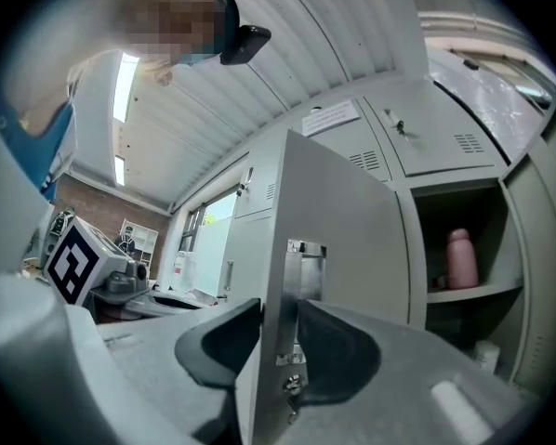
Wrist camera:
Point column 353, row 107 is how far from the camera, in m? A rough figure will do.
0.39
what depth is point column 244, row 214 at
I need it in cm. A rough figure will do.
55
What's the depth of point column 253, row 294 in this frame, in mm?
379
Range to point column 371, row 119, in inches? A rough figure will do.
13
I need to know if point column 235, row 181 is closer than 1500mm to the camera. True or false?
false
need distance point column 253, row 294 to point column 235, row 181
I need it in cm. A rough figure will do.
228
